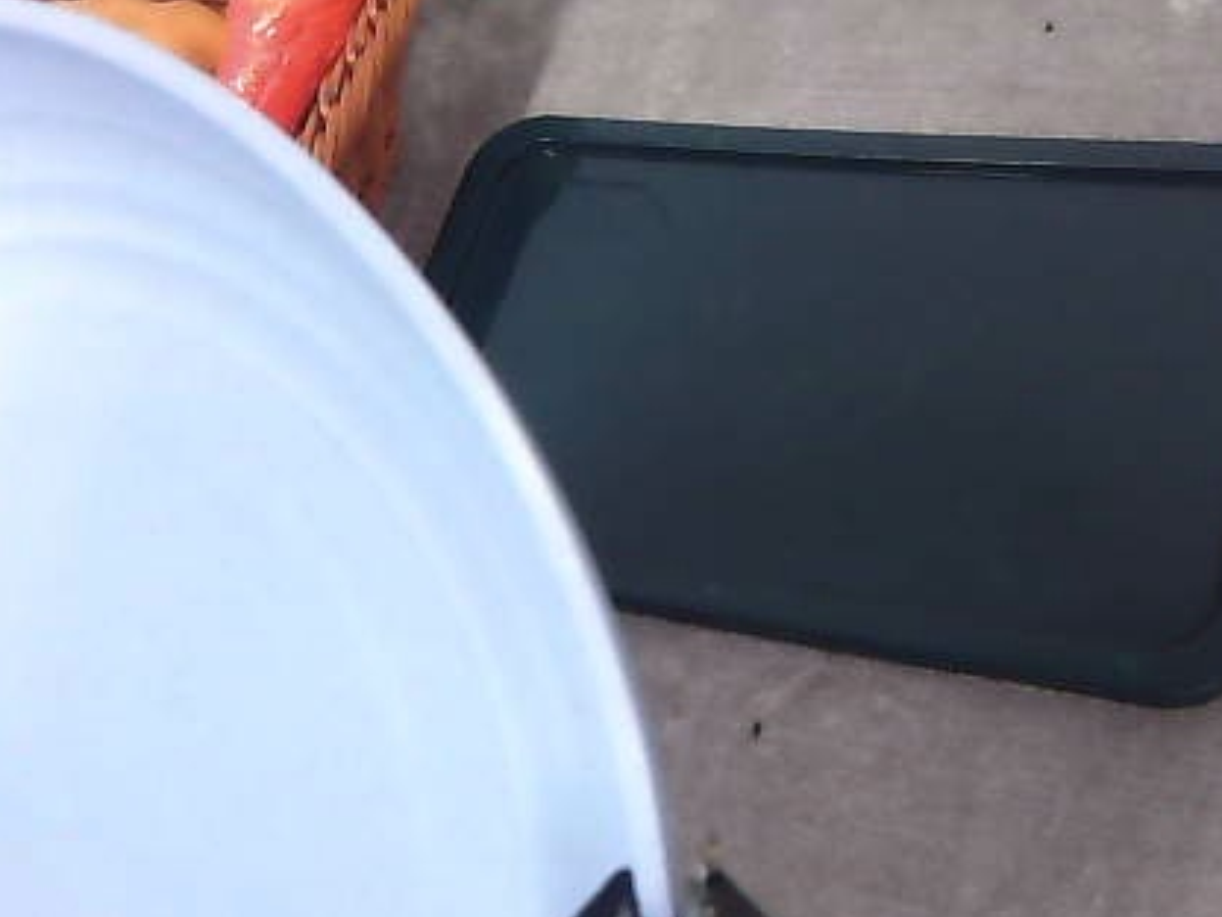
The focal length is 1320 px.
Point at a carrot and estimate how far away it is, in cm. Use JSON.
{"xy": [295, 4], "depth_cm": 40.5}
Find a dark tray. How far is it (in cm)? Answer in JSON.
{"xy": [920, 401], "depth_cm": 37.1}
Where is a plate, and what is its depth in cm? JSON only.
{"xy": [168, 712], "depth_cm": 17.1}
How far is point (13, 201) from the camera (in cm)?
15.9
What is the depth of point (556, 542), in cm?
12.1
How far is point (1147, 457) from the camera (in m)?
0.347
